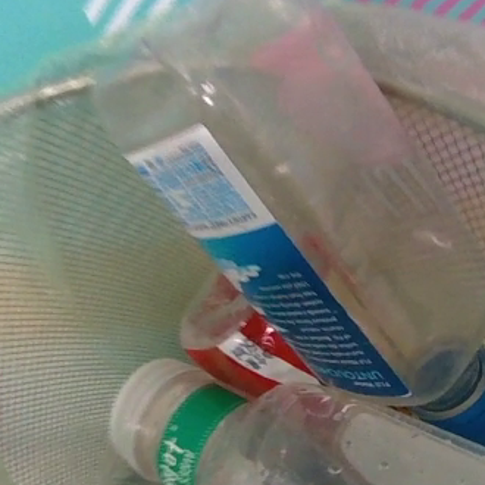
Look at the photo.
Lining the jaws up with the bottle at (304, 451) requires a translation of 1.0 cm right and 7.3 cm down.
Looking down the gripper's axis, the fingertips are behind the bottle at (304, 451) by 4.4 cm.
